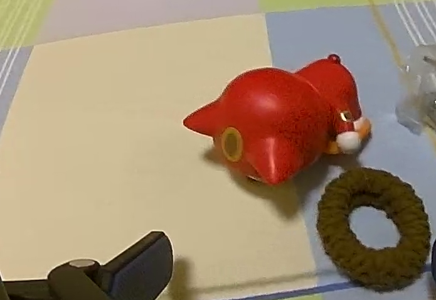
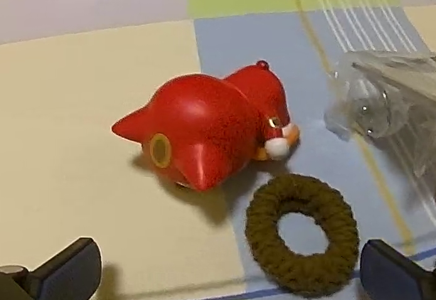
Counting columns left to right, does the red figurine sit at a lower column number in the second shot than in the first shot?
Yes.
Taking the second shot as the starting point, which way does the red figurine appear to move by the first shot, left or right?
Right.
